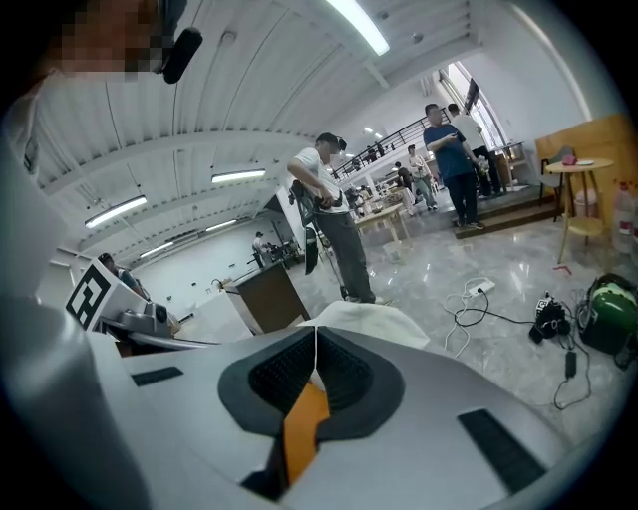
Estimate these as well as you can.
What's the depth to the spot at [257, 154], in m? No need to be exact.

Around 2.8 m.

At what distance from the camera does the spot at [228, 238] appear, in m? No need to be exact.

4.6 m.

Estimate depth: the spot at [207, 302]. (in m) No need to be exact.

2.4 m.

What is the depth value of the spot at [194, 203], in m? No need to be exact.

Estimated at 3.2 m.

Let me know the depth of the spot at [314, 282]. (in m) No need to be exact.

I'd say 2.8 m.

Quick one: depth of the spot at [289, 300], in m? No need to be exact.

Its depth is about 1.4 m.

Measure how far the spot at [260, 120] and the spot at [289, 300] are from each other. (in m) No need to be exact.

2.7 m or so.

